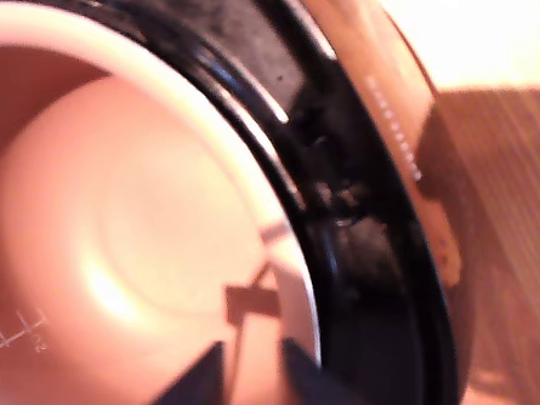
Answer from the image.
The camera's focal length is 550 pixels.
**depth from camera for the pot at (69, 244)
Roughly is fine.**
195 mm

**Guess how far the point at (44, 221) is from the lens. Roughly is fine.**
193 mm

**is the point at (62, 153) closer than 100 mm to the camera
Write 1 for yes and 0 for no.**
0

